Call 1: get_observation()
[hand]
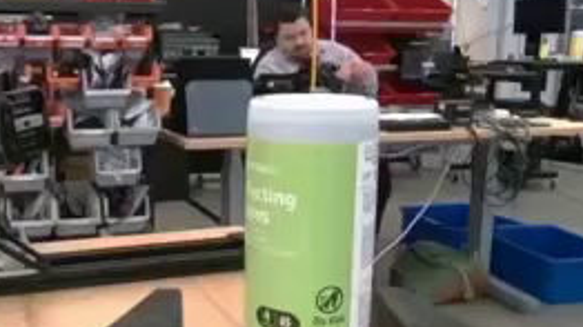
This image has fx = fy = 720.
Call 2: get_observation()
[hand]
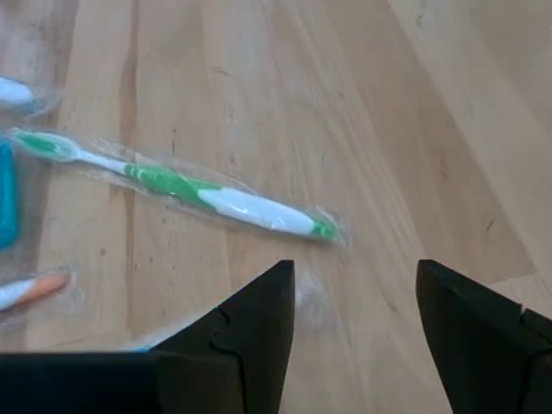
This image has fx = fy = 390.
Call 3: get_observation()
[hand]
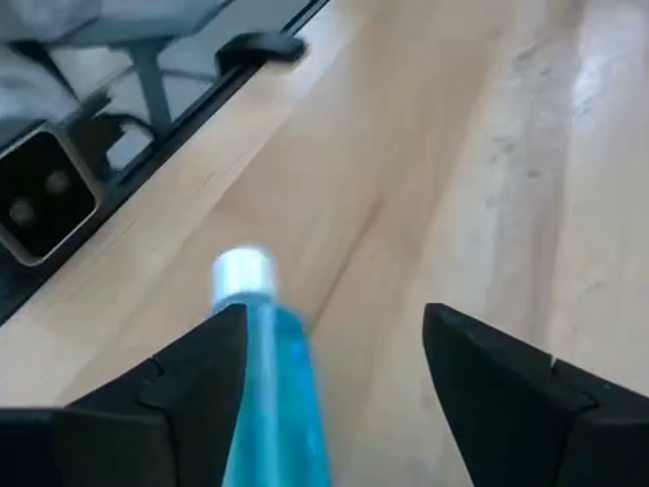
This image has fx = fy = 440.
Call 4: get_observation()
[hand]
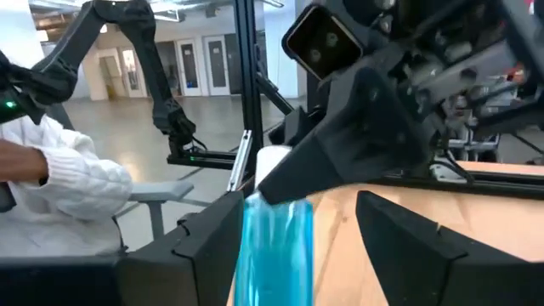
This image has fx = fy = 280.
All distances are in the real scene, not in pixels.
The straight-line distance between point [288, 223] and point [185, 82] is 17.2 ft.
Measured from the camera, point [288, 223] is 0.4 ft away.
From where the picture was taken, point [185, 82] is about 16.3 ft away.
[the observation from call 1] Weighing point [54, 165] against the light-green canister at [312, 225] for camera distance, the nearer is the light-green canister at [312, 225].
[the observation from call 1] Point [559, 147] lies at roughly 11.6 ft from the camera.
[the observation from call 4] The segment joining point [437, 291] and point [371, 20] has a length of 0.5 ft.
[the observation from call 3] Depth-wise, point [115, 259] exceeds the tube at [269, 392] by 0.2 ft.
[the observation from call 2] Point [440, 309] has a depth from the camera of 0.3 ft.
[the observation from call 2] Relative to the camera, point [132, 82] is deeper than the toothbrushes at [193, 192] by 0.2 ft.
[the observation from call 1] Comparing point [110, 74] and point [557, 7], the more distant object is point [557, 7].
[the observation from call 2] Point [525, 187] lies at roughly 0.6 ft from the camera.
